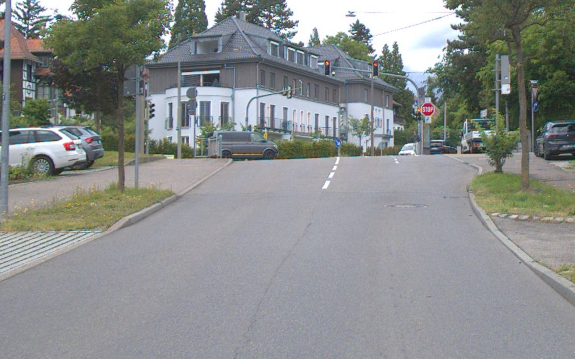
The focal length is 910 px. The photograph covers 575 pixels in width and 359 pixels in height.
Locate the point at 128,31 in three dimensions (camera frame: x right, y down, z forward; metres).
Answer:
(-3.03, -2.69, 17.65)

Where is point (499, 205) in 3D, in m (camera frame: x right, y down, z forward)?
(3.60, 0.43, 15.33)

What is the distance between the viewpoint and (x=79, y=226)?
14776mm

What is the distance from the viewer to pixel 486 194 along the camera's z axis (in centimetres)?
1828

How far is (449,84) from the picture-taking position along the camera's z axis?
7115 cm

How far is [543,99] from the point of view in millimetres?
53440

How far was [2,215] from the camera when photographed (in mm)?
16816

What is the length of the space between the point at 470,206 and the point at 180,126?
56.6 m

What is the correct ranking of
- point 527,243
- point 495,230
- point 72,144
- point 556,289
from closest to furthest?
point 556,289
point 527,243
point 495,230
point 72,144

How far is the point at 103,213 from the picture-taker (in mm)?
16046

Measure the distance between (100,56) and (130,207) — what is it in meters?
2.80

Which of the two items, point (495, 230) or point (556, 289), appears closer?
point (556, 289)

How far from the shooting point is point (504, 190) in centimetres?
1808

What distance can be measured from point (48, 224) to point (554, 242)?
7.71 metres

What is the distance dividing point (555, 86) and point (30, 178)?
3358 centimetres

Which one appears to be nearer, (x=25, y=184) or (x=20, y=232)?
(x=20, y=232)

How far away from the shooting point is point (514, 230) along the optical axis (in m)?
13.0

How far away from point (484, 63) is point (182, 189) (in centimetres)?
4731

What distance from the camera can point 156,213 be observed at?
17123mm

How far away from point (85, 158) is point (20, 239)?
51.7 feet

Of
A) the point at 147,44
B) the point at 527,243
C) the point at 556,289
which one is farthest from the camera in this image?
the point at 147,44

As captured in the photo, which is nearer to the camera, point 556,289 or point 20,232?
point 556,289

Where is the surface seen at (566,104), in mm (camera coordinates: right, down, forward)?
(16291, -4129, 52109)
